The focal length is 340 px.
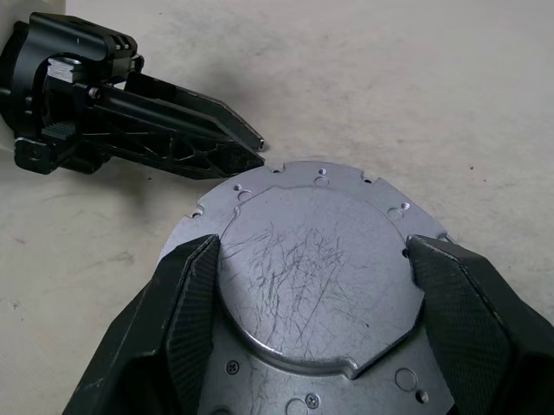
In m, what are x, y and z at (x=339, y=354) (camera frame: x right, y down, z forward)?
(0.016, 0.034, 0.081)

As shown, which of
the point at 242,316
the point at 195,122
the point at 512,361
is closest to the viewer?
the point at 512,361

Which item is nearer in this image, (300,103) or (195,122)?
(195,122)

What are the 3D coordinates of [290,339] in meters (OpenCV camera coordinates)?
(0.004, 0.032, 0.084)

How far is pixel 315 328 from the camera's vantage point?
86 millimetres

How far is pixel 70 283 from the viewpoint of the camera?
0.125 m

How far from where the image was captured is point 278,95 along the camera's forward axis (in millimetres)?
197

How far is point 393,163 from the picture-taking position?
6.26 inches

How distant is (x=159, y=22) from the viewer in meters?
0.260

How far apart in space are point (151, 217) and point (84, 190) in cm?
3.7

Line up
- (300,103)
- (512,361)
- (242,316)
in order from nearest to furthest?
(512,361), (242,316), (300,103)

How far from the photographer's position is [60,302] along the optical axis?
12.1cm

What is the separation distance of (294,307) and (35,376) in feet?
0.281

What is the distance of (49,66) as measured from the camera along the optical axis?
11.4 cm

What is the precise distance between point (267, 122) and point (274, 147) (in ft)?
0.067

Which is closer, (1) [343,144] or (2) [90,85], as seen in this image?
(2) [90,85]

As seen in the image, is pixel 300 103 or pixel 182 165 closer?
pixel 182 165

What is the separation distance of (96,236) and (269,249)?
0.079m

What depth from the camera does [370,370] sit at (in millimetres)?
82

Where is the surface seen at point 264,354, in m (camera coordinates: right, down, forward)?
(-0.002, 0.035, 0.083)

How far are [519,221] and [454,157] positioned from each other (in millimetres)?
39

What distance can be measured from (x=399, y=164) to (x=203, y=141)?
0.090 metres

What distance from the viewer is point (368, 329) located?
0.085 metres
